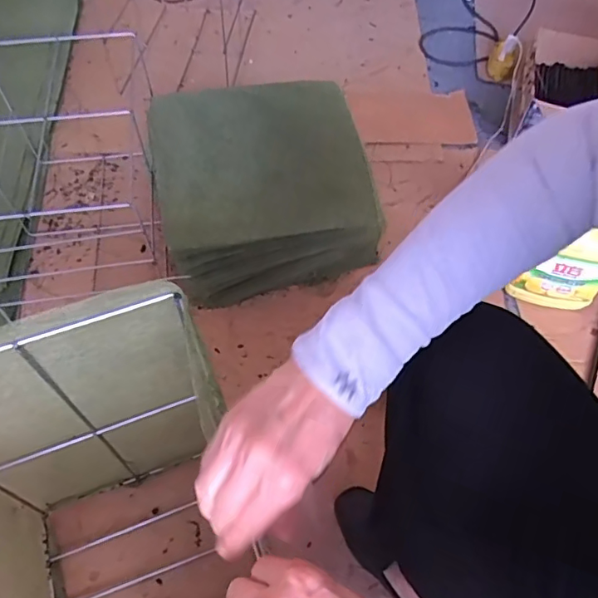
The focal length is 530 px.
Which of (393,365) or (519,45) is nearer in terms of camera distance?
(393,365)

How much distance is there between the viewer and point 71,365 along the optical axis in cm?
50.2

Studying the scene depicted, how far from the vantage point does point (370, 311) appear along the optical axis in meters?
0.341

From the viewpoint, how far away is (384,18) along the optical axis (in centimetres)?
144.8

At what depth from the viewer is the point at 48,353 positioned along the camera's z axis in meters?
0.475

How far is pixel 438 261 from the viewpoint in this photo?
13.11 inches

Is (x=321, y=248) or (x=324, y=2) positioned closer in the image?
(x=321, y=248)

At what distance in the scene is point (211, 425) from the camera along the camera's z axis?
16.10 inches

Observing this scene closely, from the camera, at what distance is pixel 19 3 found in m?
1.488

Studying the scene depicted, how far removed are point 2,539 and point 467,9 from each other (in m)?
1.607

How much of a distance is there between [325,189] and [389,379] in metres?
0.549

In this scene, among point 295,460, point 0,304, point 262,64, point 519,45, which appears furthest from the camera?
point 262,64

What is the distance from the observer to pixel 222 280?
91.5 centimetres

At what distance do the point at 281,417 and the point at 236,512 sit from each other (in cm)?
6.5

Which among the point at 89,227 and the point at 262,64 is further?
the point at 262,64

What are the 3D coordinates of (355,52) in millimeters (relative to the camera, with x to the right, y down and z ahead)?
(142, -616, 1335)

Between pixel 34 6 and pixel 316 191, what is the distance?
1.199 metres

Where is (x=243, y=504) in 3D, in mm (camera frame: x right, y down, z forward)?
(-34, 125, 325)

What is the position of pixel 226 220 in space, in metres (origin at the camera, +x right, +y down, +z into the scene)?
(-0.111, -0.120, 0.816)

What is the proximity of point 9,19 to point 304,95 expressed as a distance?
107.8 cm

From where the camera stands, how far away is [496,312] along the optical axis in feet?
1.381

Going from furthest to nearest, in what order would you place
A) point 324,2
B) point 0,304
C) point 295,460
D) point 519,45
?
point 324,2 > point 519,45 > point 0,304 > point 295,460

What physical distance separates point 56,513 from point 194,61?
109.6cm
